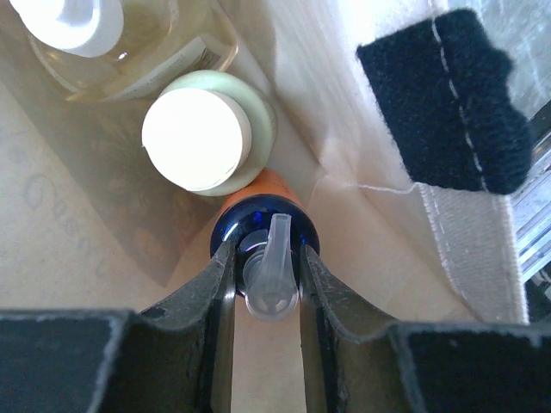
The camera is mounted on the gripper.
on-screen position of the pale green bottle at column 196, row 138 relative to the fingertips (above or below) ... above
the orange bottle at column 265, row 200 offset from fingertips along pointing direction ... 23 mm
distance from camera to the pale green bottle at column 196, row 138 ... 154 mm
